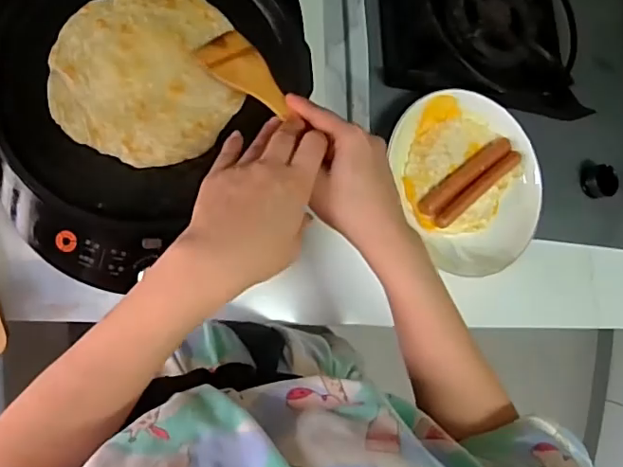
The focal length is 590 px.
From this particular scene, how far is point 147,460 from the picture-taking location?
0.945 ft

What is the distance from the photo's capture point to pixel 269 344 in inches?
18.52

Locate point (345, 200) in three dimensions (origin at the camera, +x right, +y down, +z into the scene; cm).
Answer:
(2.6, -2.5, 44.0)

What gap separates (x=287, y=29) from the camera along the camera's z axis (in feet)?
1.844

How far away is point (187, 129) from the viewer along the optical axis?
1.766 ft

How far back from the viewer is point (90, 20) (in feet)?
1.704

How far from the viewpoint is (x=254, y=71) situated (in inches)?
20.97

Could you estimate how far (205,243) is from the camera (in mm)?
377

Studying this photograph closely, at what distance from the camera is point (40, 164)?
19.73 inches

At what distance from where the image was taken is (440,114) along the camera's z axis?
640 mm

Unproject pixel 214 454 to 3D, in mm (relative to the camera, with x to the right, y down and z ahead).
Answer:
(-50, 120, 299)

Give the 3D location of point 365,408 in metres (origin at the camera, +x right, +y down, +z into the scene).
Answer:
(0.035, 0.105, 0.344)
